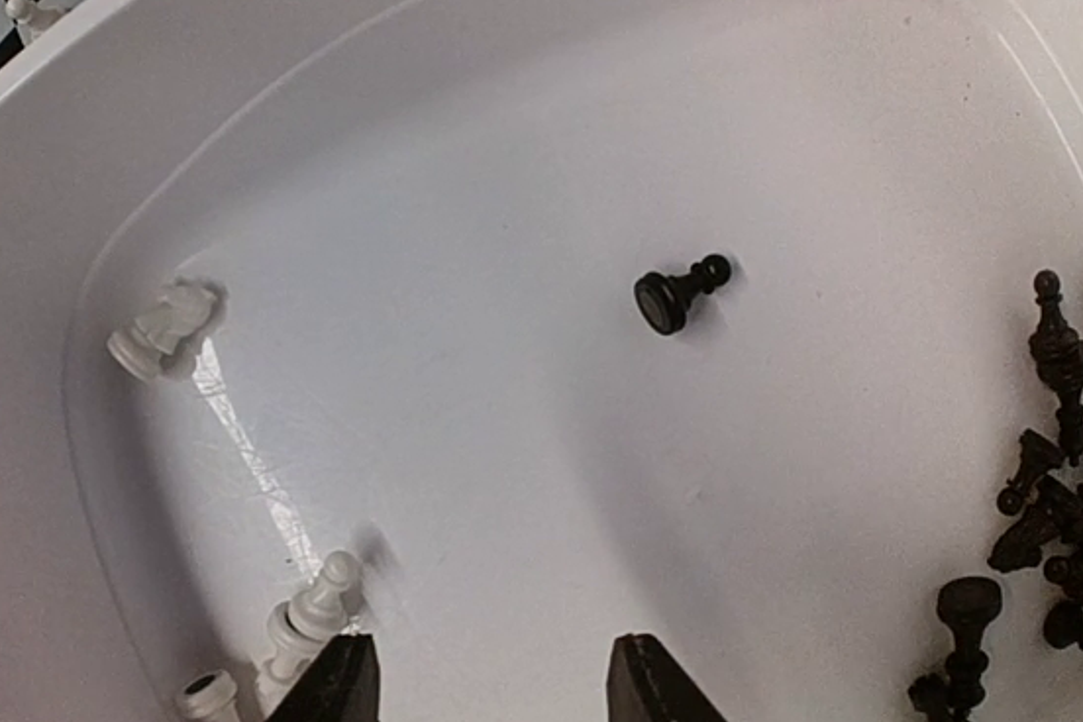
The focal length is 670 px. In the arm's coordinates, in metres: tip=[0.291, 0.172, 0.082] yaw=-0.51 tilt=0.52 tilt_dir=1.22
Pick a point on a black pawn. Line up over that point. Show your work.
Black pawn: at (662, 295)
Going straight down, the gripper lands at: (518, 557)
Offset right in the picture ≈ 0.035 m
Offset up in the picture ≈ 0.064 m
Picture right, in the arm's axes = (cos(yaw), sin(yaw)) = (cos(-0.51), sin(-0.51)) = (0.873, -0.488)
Picture up, in the arm's axes = (-sin(yaw), cos(yaw)) = (0.488, 0.873)
Move = offset right × picture right + offset up × picture up = 0.035 × (0.873, -0.488) + 0.064 × (0.488, 0.873) = (0.062, 0.039) m
Target = tip + move = (0.291, 0.172) + (0.062, 0.039) = (0.353, 0.211) m
Distance to move = √(0.062² + 0.039²) = 0.073 m
Already lined up (within 0.02 m)? 0.073 ≥ 0.02, so no
